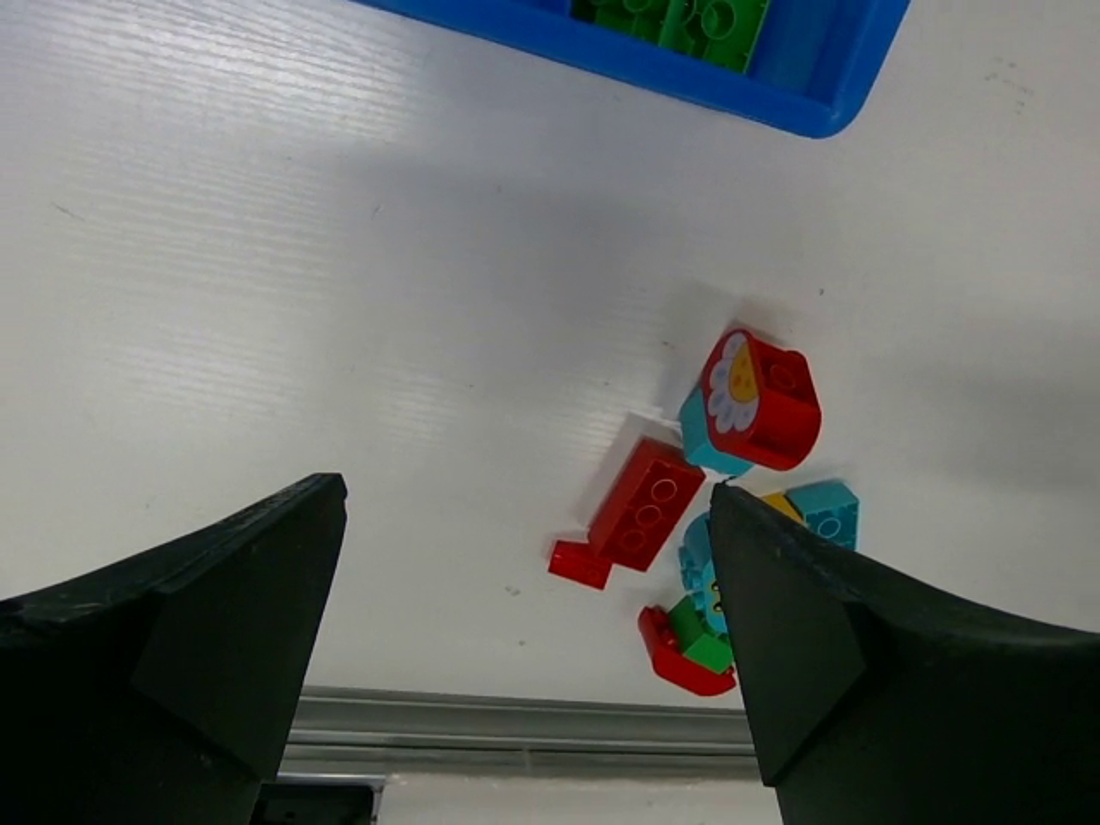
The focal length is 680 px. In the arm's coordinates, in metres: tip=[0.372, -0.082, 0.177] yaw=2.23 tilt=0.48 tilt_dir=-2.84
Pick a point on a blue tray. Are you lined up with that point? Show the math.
Blue tray: pixel (822, 50)
Spot straight below the gripper: (472, 302)
Offset right in the image ≈ 0.108 m
Offset up in the image ≈ 0.095 m
Image right, in the arm's axes = (cos(yaw), sin(yaw)) = (cos(2.23), sin(2.23)) = (-0.612, 0.790)
Image up, in the arm's axes = (-sin(yaw), cos(yaw)) = (-0.790, -0.612)
Move = offset right × image right + offset up × image up = 0.108 × (-0.612, 0.790) + 0.095 × (-0.790, -0.612) = (-0.141, 0.027) m
Target = tip + move = (0.372, -0.082) + (-0.141, 0.027) = (0.231, -0.055) m
Distance to move = √((-0.141)² + 0.027²) = 0.144 m
Lined up (within 0.02 m)? 0.144 ≥ 0.02, so no
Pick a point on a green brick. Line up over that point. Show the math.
Green brick: pixel (708, 648)
Spot straight below the gripper: (472, 302)
Offset right in the image ≈ 0.120 m
Offset up in the image ≈ -0.194 m
Image right, in the arm's axes = (cos(yaw), sin(yaw)) = (cos(2.23), sin(2.23)) = (-0.612, 0.790)
Image up, in the arm's axes = (-sin(yaw), cos(yaw)) = (-0.790, -0.612)
Move = offset right × image right + offset up × image up = 0.120 × (-0.612, 0.790) + (-0.194) × (-0.790, -0.612) = (0.080, 0.214) m
Target = tip + move = (0.372, -0.082) + (0.080, 0.214) = (0.452, 0.132) m
Distance to move = √(0.080² + 0.214²) = 0.228 m
Lined up before the move (within 0.02 m)? 0.228 ≥ 0.02, so no
